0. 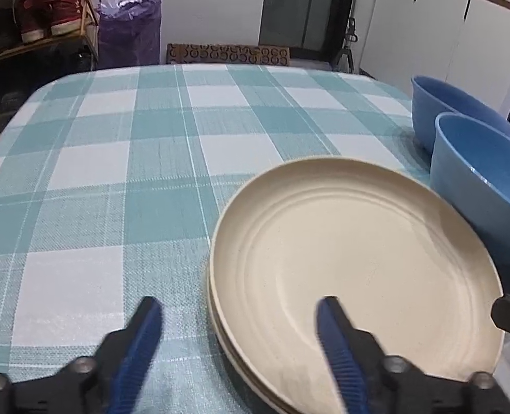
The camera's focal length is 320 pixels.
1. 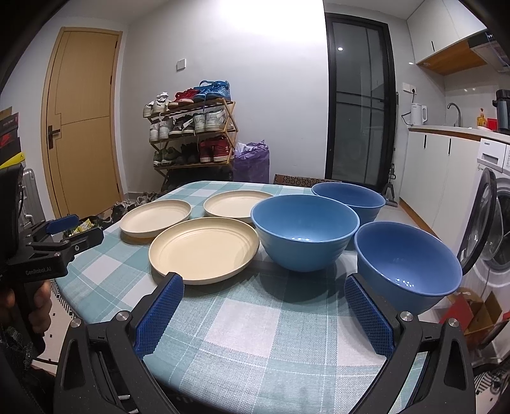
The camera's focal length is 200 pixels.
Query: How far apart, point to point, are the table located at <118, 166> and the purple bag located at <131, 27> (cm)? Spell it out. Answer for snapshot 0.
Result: sixty-eight centimetres
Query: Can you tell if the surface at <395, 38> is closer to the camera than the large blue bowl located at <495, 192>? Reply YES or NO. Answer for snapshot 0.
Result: NO
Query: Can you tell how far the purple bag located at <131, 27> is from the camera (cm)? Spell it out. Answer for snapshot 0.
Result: seventy-three centimetres
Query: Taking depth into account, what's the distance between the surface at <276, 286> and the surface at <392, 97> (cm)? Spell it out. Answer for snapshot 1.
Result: two hundred nineteen centimetres
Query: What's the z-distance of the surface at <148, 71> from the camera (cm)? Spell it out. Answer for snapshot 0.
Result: forty-eight centimetres
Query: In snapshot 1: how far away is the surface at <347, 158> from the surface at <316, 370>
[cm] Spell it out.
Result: two hundred seven centimetres
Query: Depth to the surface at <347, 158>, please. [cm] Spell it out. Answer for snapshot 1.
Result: one hundred eighty-seven centimetres
